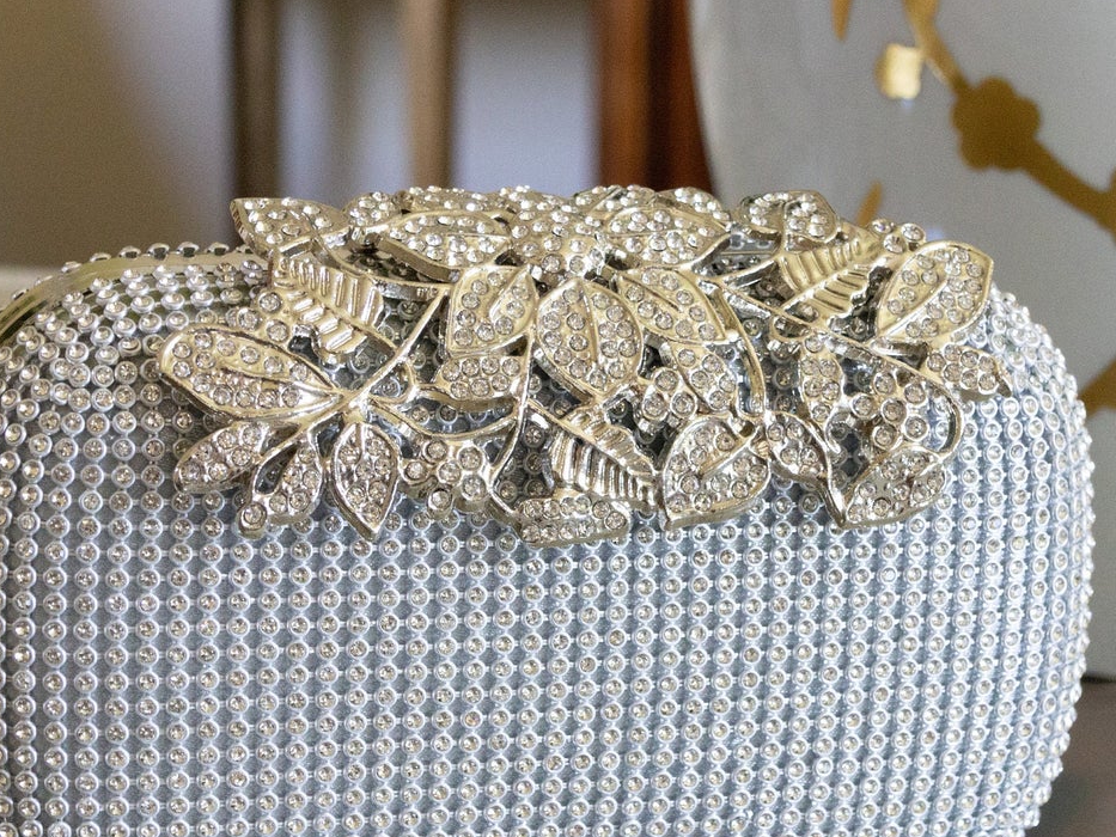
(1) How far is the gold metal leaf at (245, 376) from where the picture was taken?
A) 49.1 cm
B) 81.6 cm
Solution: A) 49.1 cm
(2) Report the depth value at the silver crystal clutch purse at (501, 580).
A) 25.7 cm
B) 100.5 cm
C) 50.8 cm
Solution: C) 50.8 cm
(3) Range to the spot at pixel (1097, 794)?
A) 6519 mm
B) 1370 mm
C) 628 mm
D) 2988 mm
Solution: C) 628 mm
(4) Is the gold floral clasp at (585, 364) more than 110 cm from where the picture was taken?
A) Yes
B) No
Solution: B) No
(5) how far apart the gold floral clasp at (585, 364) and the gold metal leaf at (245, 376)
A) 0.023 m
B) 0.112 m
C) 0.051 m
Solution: C) 0.051 m
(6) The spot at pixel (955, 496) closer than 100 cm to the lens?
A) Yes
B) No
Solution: A) Yes
